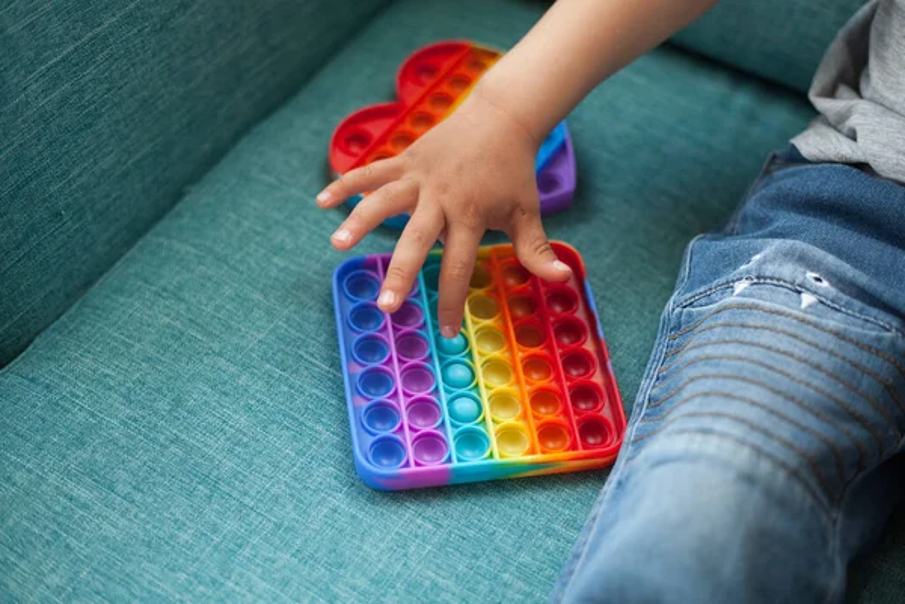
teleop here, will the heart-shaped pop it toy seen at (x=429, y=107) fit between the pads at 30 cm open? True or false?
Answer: True
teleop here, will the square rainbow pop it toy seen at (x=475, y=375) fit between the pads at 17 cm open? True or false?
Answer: True
